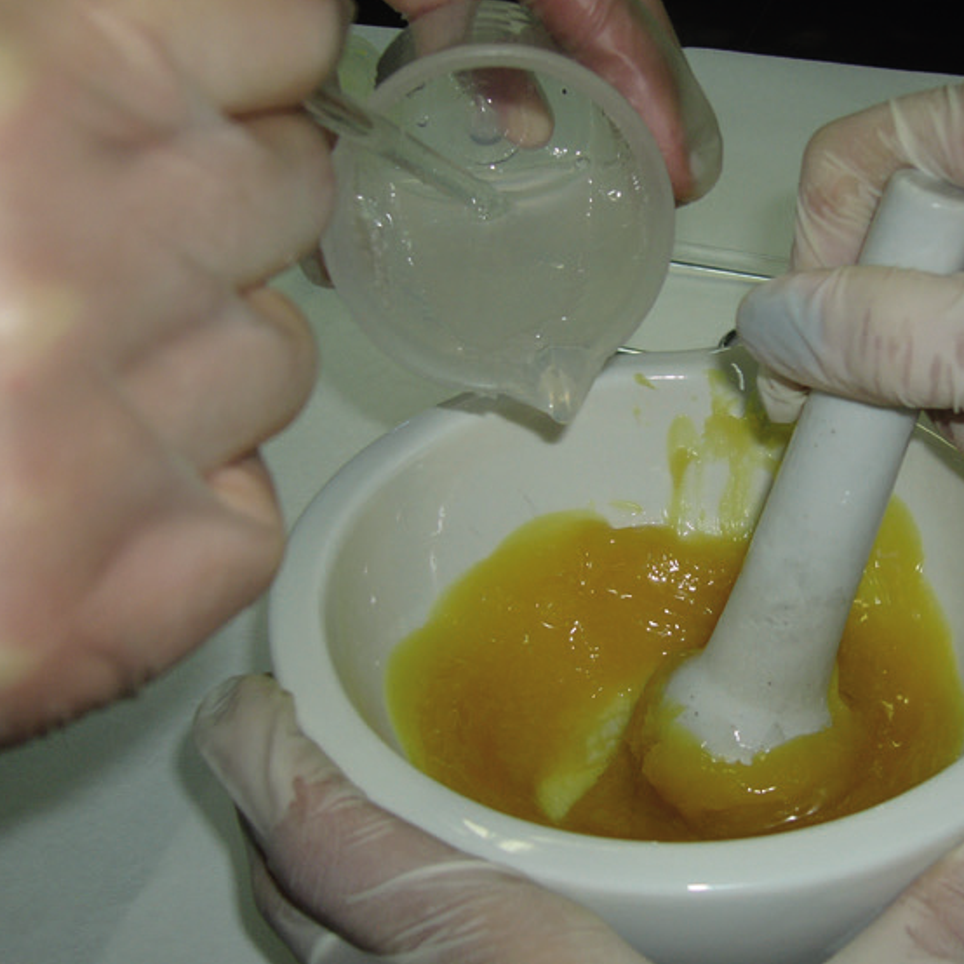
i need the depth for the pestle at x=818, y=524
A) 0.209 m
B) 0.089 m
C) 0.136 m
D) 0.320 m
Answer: D) 0.320 m
